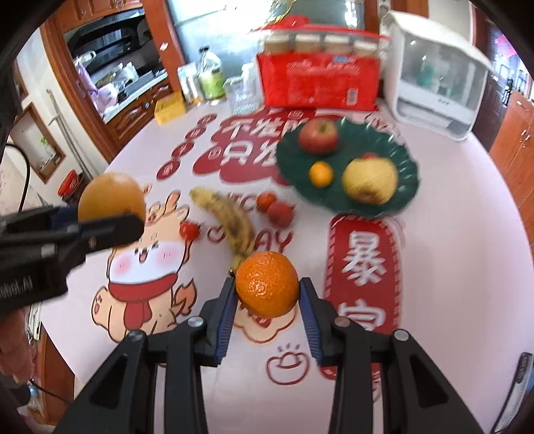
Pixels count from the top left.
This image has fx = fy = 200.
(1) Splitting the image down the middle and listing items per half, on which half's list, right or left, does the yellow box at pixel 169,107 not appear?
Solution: right
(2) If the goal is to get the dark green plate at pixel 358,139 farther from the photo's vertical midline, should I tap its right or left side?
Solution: left
